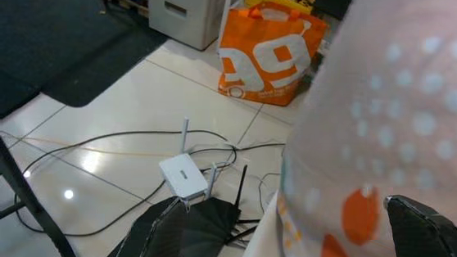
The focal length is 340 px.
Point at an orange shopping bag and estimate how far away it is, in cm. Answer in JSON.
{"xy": [266, 51], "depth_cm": 115.2}
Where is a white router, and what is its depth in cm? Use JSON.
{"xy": [181, 172], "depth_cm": 101.2}
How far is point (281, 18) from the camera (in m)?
1.15
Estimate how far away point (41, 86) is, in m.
1.12
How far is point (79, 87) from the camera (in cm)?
115.5
